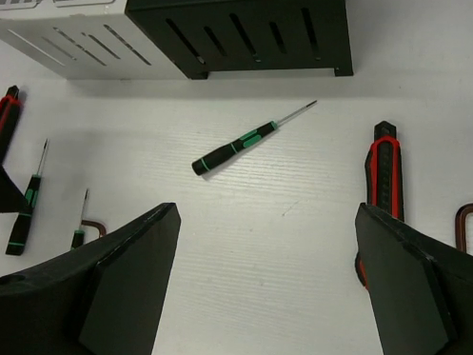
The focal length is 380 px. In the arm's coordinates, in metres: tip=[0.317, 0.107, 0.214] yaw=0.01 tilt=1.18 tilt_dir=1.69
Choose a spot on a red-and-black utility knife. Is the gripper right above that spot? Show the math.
Red-and-black utility knife: pixel (384, 161)
Spot straight below the gripper: (329, 250)
Error right in the image ≈ 0.055 m
Error up in the image ≈ 0.075 m
Image right, in the arm's axes = (cos(yaw), sin(yaw)) = (cos(0.01), sin(0.01)) = (1.000, 0.010)
Image up, in the arm's axes = (-sin(yaw), cos(yaw)) = (-0.010, 1.000)
Move = error right × image right + error up × image up = 0.055 × (1.000, 0.010) + 0.075 × (-0.010, 1.000) = (0.054, 0.076) m
Target = tip + move = (0.317, 0.107) + (0.054, 0.076) = (0.371, 0.183) m
Length of the move = √(0.054² + 0.076²) = 0.093 m
Lined up (within 0.02 m)? 0.093 ≥ 0.02, so no
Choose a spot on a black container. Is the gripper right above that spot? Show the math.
Black container: pixel (206, 1)
Spot straight below the gripper: (329, 250)
Error right in the image ≈ -0.074 m
Error up in the image ≈ 0.189 m
Image right, in the arm's axes = (cos(yaw), sin(yaw)) = (cos(0.01), sin(0.01)) = (1.000, 0.010)
Image up, in the arm's axes = (-sin(yaw), cos(yaw)) = (-0.010, 1.000)
Move = error right × image right + error up × image up = -0.074 × (1.000, 0.010) + 0.189 × (-0.010, 1.000) = (-0.076, 0.188) m
Target = tip + move = (0.317, 0.107) + (-0.076, 0.188) = (0.241, 0.295) m
Length of the move = √((-0.076)² + 0.188²) = 0.203 m
Lined up (within 0.02 m)? 0.203 ≥ 0.02, so no
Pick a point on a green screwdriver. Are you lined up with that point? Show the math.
Green screwdriver: pixel (221, 155)
Spot straight below the gripper: (329, 250)
Error right in the image ≈ -0.106 m
Error up in the image ≈ 0.097 m
Image right, in the arm's axes = (cos(yaw), sin(yaw)) = (cos(0.01), sin(0.01)) = (1.000, 0.010)
Image up, in the arm's axes = (-sin(yaw), cos(yaw)) = (-0.010, 1.000)
Move = error right × image right + error up × image up = -0.106 × (1.000, 0.010) + 0.097 × (-0.010, 1.000) = (-0.107, 0.096) m
Target = tip + move = (0.317, 0.107) + (-0.107, 0.096) = (0.210, 0.203) m
Length of the move = √((-0.107)² + 0.096²) = 0.144 m
Lined up (within 0.02 m)? 0.144 ≥ 0.02, so no
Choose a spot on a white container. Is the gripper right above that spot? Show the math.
White container: pixel (53, 1)
Spot straight below the gripper: (329, 250)
Error right in the image ≈ -0.235 m
Error up in the image ≈ 0.227 m
Image right, in the arm's axes = (cos(yaw), sin(yaw)) = (cos(0.01), sin(0.01)) = (1.000, 0.010)
Image up, in the arm's axes = (-sin(yaw), cos(yaw)) = (-0.010, 1.000)
Move = error right × image right + error up × image up = -0.235 × (1.000, 0.010) + 0.227 × (-0.010, 1.000) = (-0.237, 0.225) m
Target = tip + move = (0.317, 0.107) + (-0.237, 0.225) = (0.080, 0.332) m
Length of the move = √((-0.237)² + 0.225²) = 0.327 m
Lined up (within 0.02 m)? 0.327 ≥ 0.02, so no
